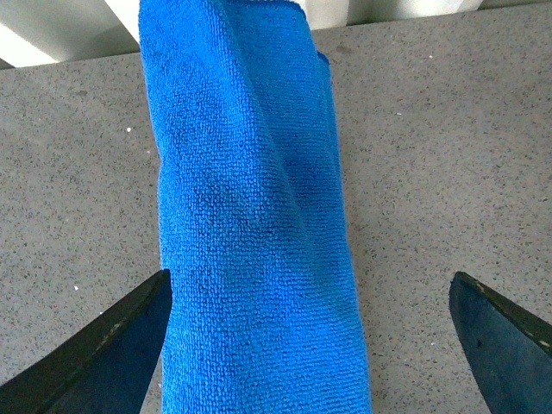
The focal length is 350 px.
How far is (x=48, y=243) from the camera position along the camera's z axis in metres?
0.344

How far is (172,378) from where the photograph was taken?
0.154 m

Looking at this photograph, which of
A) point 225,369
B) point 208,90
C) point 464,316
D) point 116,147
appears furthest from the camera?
point 116,147

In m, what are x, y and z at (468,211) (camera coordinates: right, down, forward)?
(0.172, 0.000, 0.305)

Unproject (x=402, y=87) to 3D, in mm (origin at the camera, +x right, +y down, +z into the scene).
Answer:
(125, -123, 338)

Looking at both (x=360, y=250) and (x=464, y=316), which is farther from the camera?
(x=360, y=250)

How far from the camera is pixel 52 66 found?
389 millimetres

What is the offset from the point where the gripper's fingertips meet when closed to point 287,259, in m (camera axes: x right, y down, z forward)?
(-0.003, 0.000, 0.057)

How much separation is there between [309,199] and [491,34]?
0.305 metres

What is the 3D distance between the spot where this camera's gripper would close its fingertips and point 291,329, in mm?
64

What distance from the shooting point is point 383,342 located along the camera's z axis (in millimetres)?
291

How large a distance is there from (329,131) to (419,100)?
0.180 m

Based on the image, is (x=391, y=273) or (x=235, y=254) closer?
(x=235, y=254)

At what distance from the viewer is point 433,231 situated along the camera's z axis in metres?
0.305

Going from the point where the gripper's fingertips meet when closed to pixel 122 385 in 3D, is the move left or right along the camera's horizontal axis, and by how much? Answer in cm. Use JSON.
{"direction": "left", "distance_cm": 4.3}

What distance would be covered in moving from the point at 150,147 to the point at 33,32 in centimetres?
16.6

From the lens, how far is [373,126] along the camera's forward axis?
332 millimetres

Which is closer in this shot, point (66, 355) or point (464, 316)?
point (66, 355)

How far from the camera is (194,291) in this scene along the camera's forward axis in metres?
0.154

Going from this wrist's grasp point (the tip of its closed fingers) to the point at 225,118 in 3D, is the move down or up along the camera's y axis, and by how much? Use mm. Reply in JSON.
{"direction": "up", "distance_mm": 67}

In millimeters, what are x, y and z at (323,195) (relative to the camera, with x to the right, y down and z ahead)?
(26, -9, 185)

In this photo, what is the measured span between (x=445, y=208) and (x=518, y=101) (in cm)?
12.8

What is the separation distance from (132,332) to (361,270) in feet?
0.829

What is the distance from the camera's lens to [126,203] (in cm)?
34.3

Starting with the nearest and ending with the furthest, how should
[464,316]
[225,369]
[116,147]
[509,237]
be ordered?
1. [464,316]
2. [225,369]
3. [509,237]
4. [116,147]

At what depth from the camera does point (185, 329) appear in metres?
0.153

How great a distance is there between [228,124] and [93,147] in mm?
258
